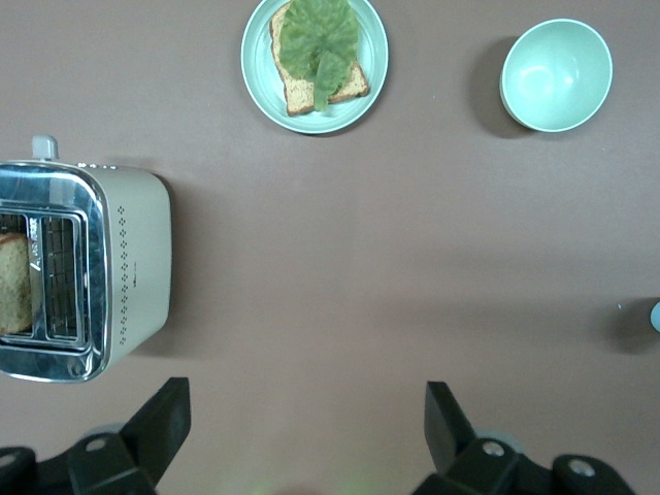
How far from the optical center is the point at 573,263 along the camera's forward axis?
1.927 ft

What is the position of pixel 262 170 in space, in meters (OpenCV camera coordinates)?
(-0.104, -0.119, 0.585)

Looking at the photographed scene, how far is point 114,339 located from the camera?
1.524 feet

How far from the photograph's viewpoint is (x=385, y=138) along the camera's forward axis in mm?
571

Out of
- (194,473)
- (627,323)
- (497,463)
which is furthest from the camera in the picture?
(194,473)

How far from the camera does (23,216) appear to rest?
44.3 cm

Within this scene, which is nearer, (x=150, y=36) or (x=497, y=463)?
(x=497, y=463)

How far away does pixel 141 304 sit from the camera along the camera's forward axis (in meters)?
0.52

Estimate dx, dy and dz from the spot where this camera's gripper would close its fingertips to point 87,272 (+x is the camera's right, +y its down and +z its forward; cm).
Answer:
(-26.0, -3.9, 27.2)

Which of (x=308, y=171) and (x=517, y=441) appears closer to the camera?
(x=308, y=171)

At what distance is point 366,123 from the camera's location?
0.57m

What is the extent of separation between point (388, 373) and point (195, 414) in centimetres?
32.2

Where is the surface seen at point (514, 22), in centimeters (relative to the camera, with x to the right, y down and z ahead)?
(24.6, -31.3, 53.9)

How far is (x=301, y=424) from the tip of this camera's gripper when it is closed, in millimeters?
531

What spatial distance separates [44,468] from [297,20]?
554 millimetres

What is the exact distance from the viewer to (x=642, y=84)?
0.54 meters

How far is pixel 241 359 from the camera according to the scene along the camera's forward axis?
63.3 centimetres

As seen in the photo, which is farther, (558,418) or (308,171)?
(558,418)

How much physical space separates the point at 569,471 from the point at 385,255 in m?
0.50

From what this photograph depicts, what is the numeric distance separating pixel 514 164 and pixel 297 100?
0.32 meters

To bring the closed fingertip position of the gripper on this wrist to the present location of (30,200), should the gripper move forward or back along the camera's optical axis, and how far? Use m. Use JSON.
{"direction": "forward", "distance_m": 0.263}

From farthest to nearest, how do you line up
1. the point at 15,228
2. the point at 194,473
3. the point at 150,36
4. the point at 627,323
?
1. the point at 194,473
2. the point at 627,323
3. the point at 150,36
4. the point at 15,228

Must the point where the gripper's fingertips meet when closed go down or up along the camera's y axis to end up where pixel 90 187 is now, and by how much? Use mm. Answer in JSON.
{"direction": "up", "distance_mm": 131}

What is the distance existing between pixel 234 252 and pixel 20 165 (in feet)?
0.91

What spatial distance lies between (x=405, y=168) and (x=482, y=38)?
0.663 feet

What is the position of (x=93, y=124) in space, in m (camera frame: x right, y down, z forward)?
(-0.354, -0.188, 0.584)

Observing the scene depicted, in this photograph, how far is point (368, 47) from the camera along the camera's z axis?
0.54m
